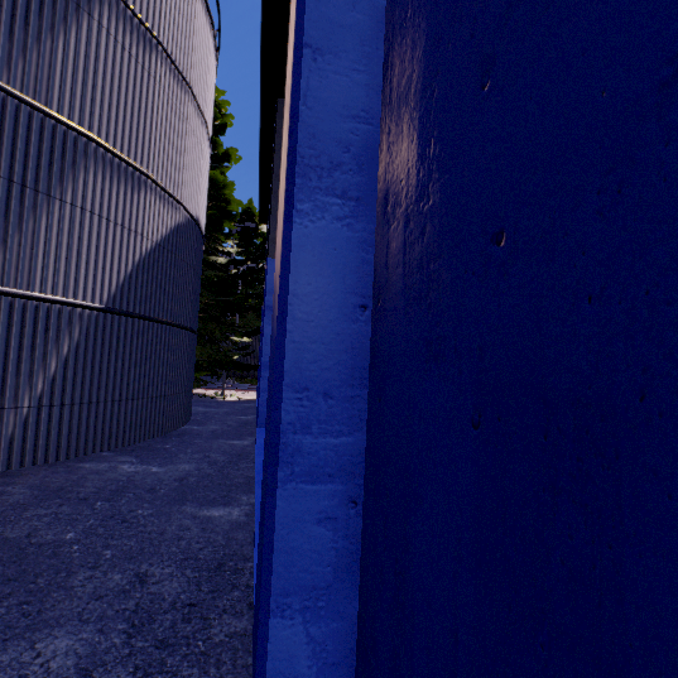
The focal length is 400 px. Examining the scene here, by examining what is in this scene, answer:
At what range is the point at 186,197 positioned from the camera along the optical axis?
1070 centimetres

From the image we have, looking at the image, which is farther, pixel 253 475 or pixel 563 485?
pixel 253 475

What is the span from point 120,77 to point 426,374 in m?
9.74

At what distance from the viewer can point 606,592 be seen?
670 millimetres

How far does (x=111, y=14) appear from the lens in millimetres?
7839

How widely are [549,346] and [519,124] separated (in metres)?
0.56

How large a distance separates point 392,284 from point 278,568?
1.51 metres

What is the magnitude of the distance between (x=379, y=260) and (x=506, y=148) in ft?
3.55

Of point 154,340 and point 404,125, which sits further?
point 154,340

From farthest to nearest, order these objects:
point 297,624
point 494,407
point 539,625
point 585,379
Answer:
point 297,624 > point 494,407 > point 539,625 > point 585,379

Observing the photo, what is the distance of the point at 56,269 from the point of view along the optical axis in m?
6.89

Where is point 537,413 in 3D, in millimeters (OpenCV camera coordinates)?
(420, 159, 864)

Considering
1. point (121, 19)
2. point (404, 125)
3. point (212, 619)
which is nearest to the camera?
point (404, 125)

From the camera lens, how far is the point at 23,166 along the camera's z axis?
6.43m

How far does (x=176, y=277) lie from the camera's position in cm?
1024

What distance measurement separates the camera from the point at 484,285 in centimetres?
110

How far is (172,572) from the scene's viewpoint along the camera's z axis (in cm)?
349

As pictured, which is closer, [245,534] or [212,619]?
[212,619]

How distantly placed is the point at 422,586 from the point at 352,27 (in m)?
2.72

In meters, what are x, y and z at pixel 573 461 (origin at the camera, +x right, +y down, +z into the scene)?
(0.44, 0.23, 0.76)

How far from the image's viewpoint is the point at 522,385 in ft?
3.01

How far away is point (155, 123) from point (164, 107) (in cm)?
63

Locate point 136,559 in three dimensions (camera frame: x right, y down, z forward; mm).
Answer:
(-1872, 2049, 3674)
